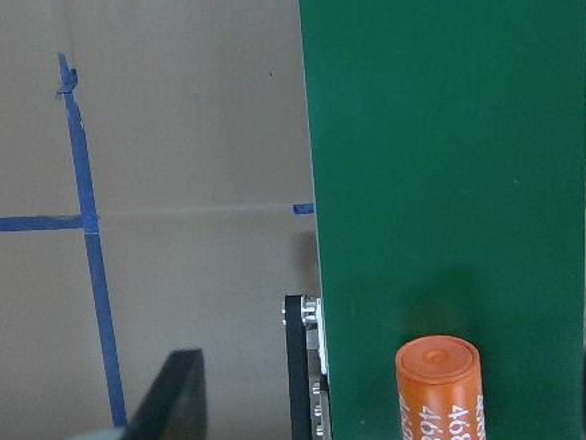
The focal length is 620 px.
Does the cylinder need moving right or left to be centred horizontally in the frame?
left
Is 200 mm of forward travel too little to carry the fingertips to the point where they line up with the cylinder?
no
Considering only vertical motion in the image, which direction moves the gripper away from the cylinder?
up
